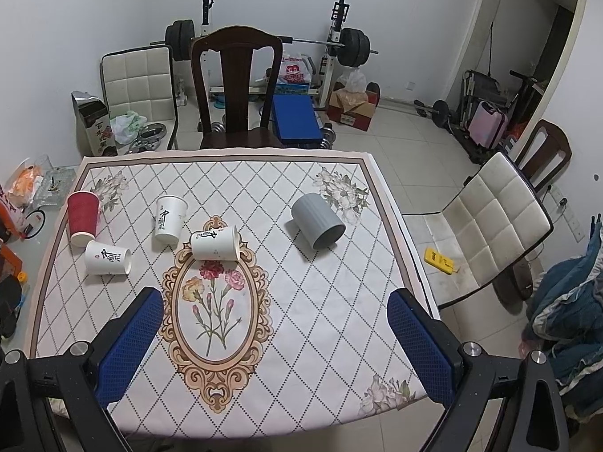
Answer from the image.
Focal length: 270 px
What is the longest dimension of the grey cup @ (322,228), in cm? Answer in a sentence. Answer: It measures roughly 11.9 centimetres.
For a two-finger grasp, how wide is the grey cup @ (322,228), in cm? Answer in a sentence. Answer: I'd say 7.4 centimetres.
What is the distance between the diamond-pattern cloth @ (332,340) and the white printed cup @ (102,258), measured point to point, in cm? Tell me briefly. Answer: Close to 45.9 centimetres.
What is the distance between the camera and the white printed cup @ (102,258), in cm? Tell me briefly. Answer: 44.6 centimetres from the camera.
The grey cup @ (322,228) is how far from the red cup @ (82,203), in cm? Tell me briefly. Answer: Roughly 52.3 centimetres in a straight line.
